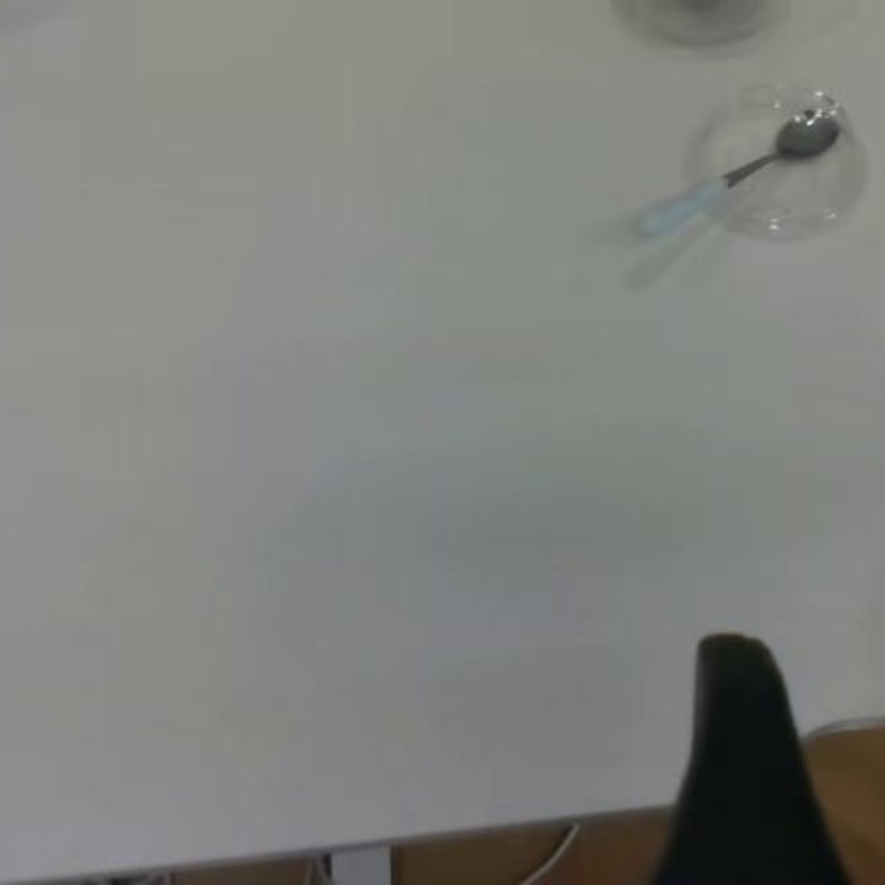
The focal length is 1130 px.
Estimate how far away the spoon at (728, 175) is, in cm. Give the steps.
Actual size ~ 11.9 cm
Endpoints: (638, 223), (836, 120)
Size in the image = sqrt((836 - 638)**2 + (223 - 120)**2) = 223 px
Depth = focal length * actual size / size in the image = 1130 * 11.9 / 223 = 60.3 cm
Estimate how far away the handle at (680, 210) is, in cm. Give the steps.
Actual size ~ 5.0 cm
Endpoints: (642, 231), (727, 186)
Size in the image = sqrt((727 - 642)**2 + (231 - 186)**2) = 96 px
Depth = focal length * actual size / size in the image = 1130 * 5.0 / 96 = 58.9 cm
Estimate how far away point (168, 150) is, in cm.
59.0
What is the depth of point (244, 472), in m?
0.511
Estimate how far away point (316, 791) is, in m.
0.450
